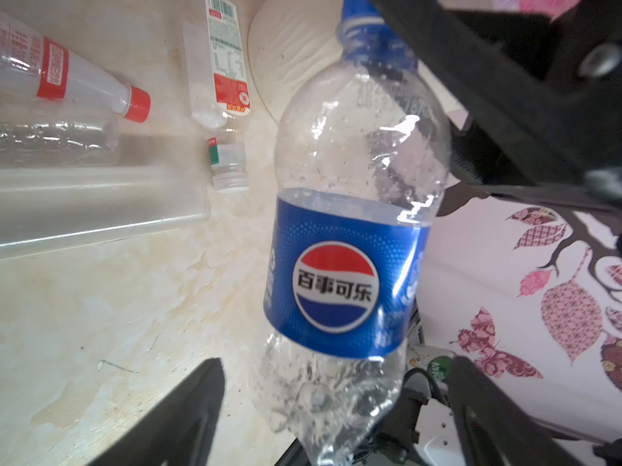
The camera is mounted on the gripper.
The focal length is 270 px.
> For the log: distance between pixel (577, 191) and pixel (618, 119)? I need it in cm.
About 1.7 centimetres
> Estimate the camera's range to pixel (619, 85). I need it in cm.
About 5.4 centimetres
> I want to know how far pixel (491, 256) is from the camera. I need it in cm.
About 54.7 centimetres
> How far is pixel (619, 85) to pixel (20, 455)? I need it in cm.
About 39.0 centimetres
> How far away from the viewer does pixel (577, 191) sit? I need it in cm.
About 6.4 centimetres
